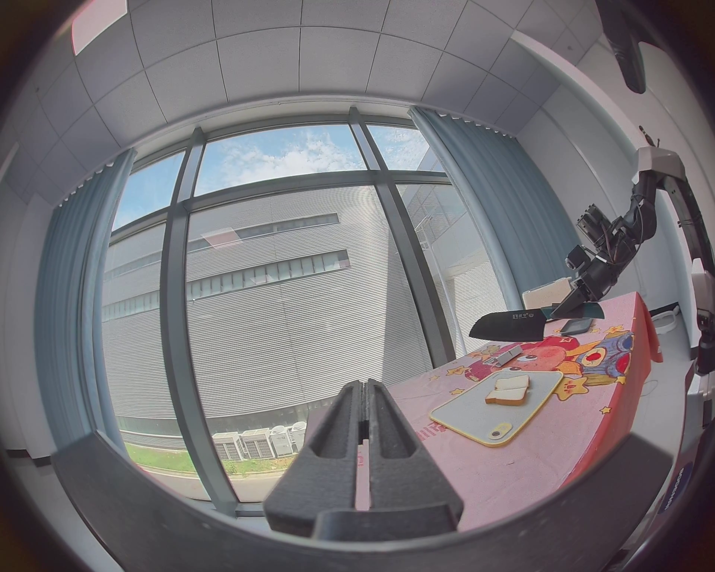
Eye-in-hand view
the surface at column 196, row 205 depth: 100.9cm
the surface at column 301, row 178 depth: 119.2cm
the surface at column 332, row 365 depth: 98.2cm
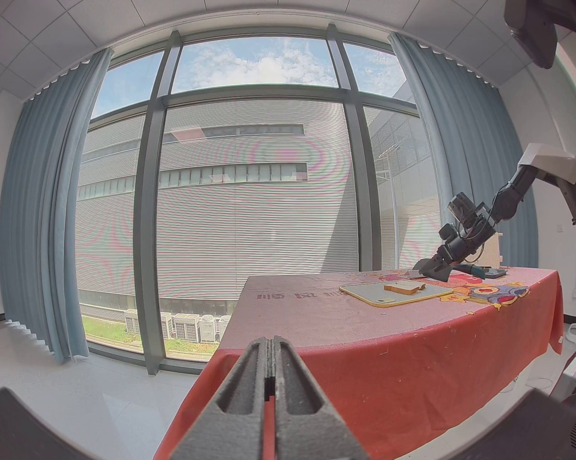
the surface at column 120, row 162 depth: 105.4cm
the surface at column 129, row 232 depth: 104.8cm
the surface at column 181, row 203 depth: 114.5cm
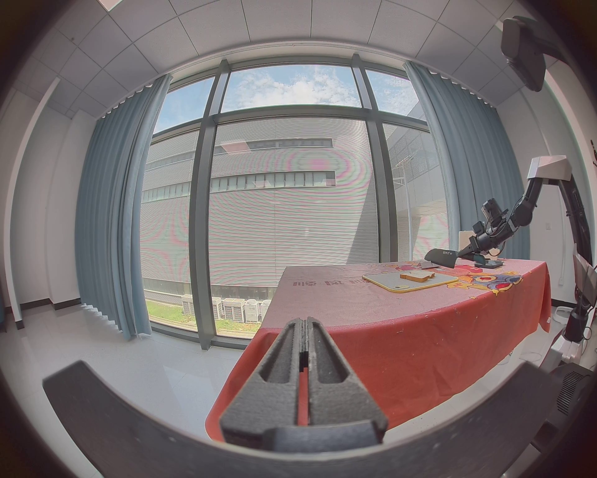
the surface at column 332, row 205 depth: 120.4cm
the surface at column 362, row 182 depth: 120.8cm
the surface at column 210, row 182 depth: 121.7cm
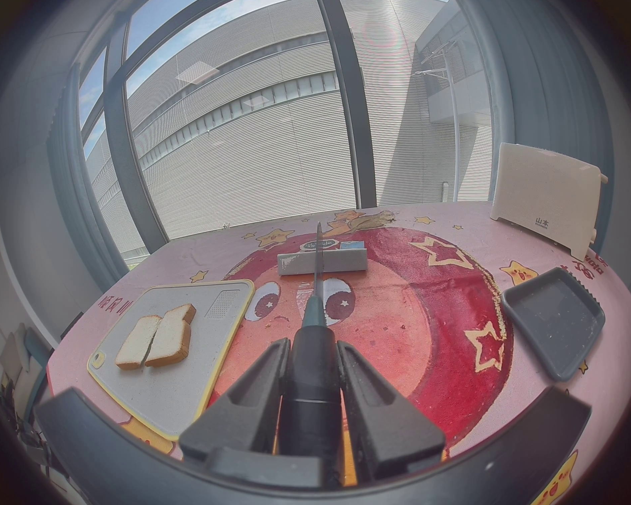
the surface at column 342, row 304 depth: 16.6cm
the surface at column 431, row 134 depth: 55.5cm
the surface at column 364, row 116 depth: 49.1cm
